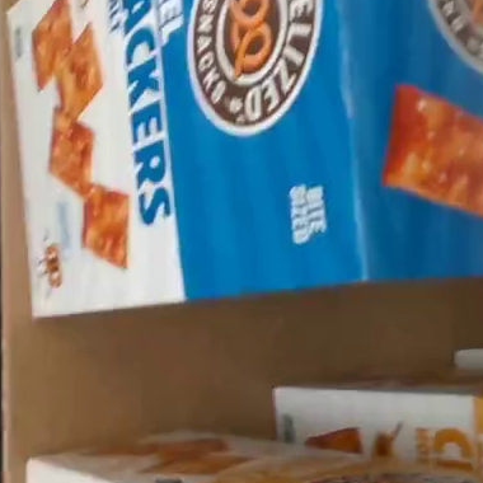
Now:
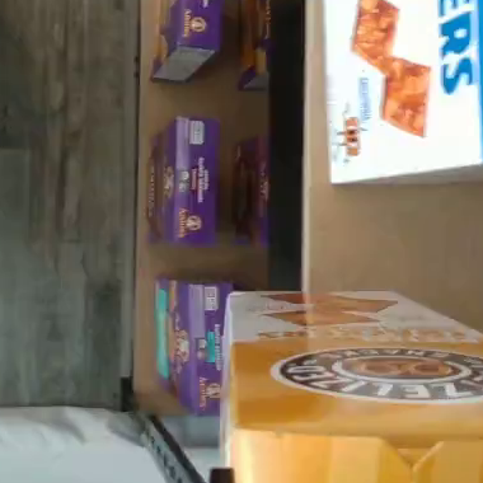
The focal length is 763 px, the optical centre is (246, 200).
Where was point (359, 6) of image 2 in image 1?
[53, 127]
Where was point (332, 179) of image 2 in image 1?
[35, 313]
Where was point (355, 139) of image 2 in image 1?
[57, 268]
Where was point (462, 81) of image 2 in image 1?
[159, 213]
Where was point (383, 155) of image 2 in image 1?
[86, 287]
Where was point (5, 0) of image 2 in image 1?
out of view
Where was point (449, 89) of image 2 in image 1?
[147, 220]
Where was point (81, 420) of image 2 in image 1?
out of view
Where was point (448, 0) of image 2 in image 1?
[141, 127]
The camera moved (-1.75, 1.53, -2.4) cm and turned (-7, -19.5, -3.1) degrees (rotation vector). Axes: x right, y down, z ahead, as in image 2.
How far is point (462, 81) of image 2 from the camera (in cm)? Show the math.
Same point in image 1: (159, 213)
Lens distortion: small
Corrected for the turn = (159, 213) rotated by (7, 19.5, 3.1) degrees = (425, 120)
Shift in y = 120 - 81 = 39 px
Pixels from centre = 120 - 200 = -80 px
Depth = (focal length · move down - pixels from centre · move ahead) / shift = (763 · 1.53 - (-80) · (-2.4)) / 39 = (1167.39 - 192) / 39 = 975.39 / 39 = 25.0 cm
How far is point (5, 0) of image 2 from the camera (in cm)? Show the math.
Same point in image 1: out of view, so can't triangulate
Depth by eye ≈ 104.2 cm
